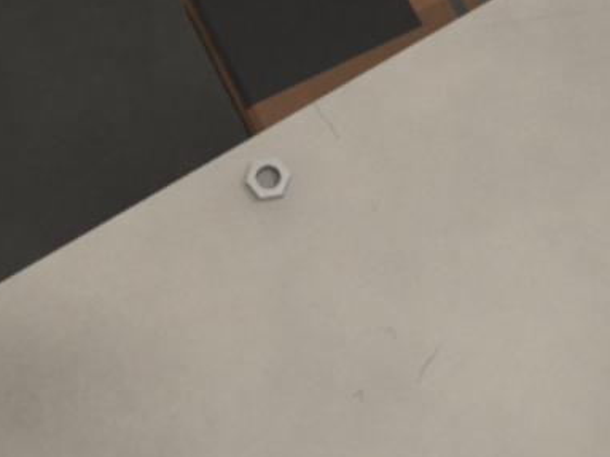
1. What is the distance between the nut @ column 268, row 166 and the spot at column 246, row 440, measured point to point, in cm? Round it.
7 centimeters
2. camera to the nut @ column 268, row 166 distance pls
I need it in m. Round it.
0.21 meters
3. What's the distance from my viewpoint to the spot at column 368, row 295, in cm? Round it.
21 centimeters
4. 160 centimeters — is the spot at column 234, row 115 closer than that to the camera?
yes
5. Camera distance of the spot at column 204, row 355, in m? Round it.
0.20 meters
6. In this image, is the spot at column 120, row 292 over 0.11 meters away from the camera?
yes
